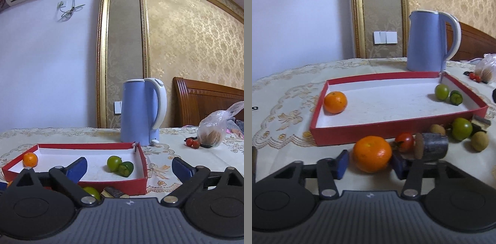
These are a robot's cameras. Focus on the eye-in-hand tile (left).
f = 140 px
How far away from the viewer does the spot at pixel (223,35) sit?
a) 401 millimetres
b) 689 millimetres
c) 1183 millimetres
c
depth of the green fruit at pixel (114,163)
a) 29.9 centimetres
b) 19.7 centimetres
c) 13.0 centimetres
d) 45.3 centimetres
a
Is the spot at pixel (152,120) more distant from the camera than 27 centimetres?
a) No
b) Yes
b
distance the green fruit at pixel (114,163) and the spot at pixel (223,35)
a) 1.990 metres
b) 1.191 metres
a
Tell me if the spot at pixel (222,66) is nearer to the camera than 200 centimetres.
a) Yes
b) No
a
